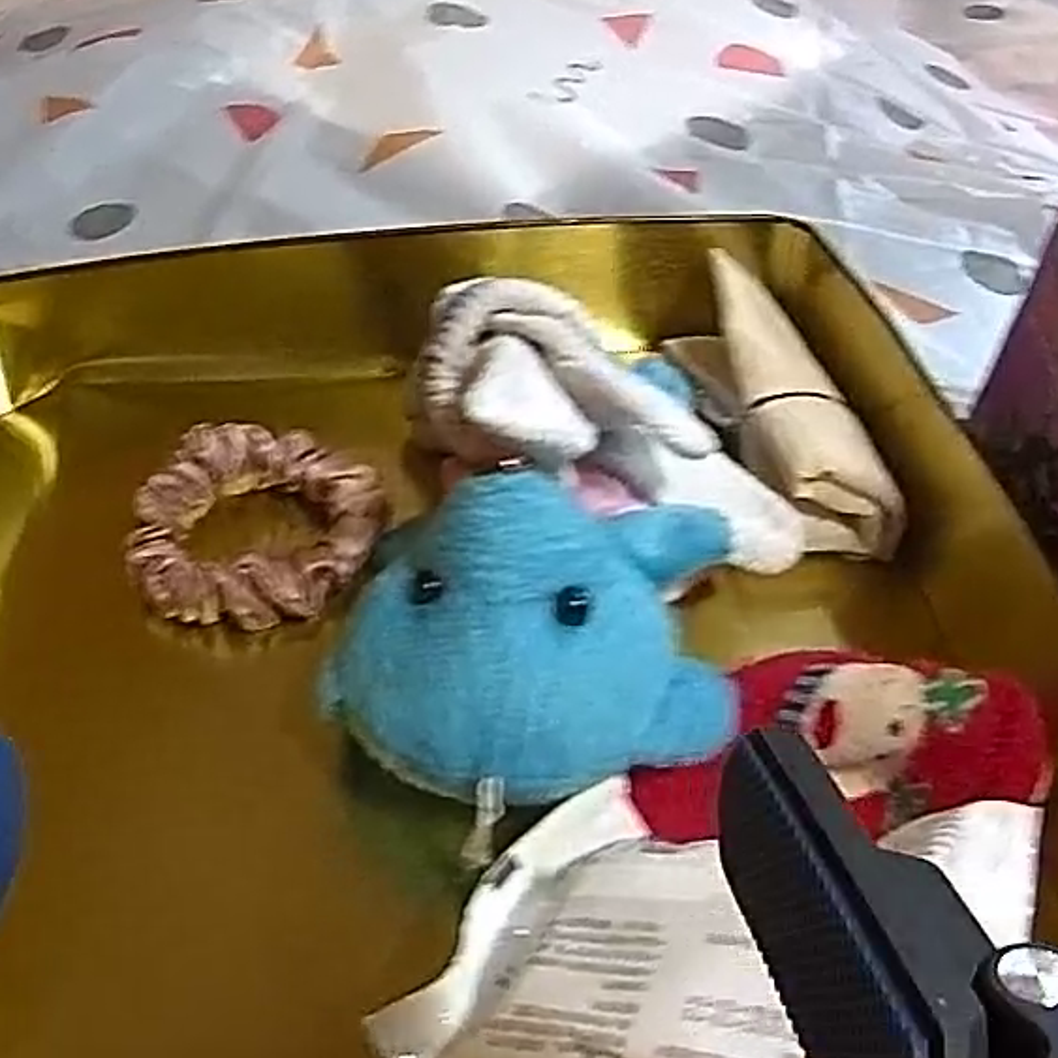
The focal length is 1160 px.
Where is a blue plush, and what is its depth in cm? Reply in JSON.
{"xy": [506, 641], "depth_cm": 22.5}
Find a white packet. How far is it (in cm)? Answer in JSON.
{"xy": [611, 972], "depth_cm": 17.9}
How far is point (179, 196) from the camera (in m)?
0.47
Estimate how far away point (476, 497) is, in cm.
23.4
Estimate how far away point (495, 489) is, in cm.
23.3
